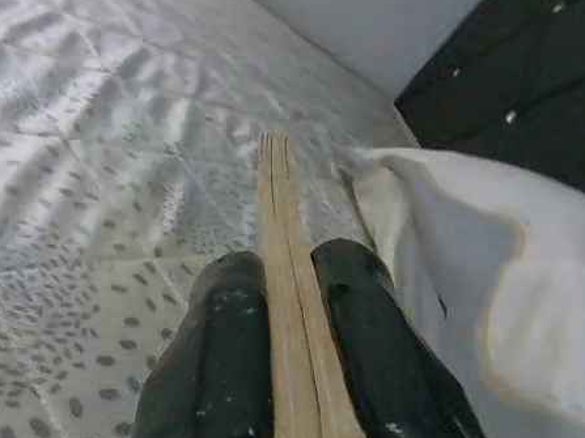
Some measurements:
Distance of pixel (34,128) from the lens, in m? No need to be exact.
0.30 metres.
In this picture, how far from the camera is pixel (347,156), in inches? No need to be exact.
28 inches.
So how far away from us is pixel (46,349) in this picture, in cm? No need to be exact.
20 centimetres.
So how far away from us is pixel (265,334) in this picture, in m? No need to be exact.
0.07 metres.
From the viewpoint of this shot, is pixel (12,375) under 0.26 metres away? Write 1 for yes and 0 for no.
1
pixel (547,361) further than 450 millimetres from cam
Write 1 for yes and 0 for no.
0
